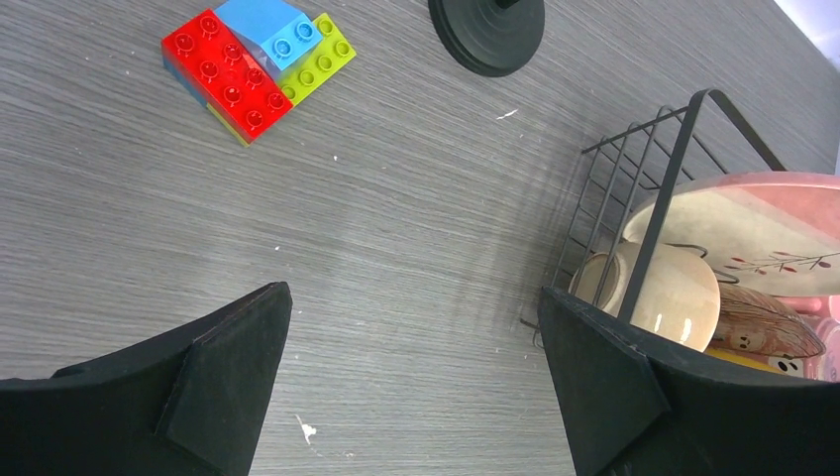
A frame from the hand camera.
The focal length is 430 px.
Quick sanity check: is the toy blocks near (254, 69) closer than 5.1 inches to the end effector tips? No
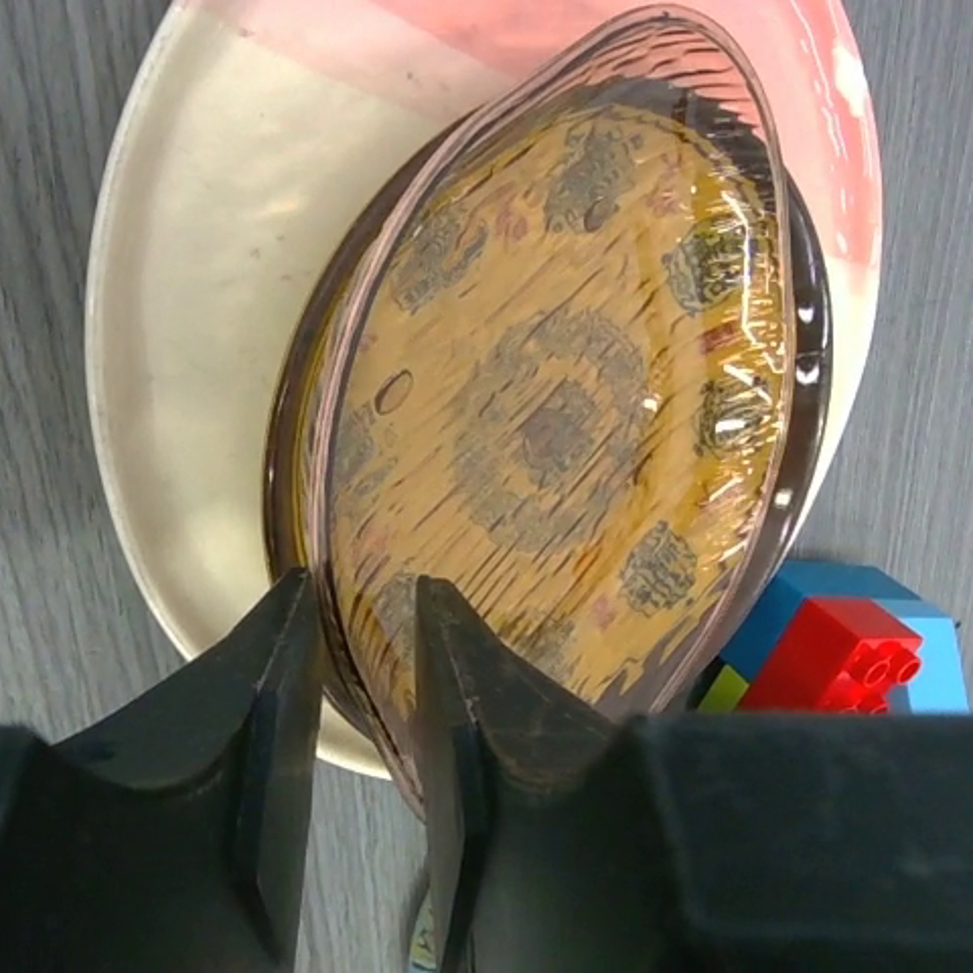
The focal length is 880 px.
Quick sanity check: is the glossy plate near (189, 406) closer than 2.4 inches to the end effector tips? Yes
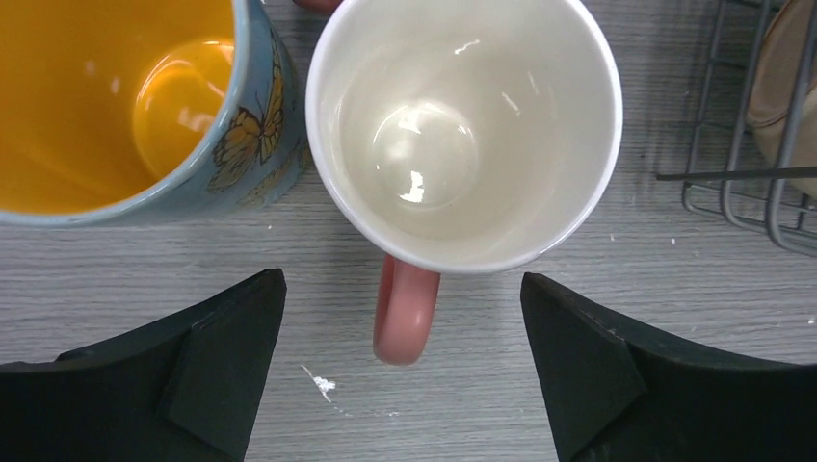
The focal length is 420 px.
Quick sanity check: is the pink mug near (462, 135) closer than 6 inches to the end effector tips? Yes
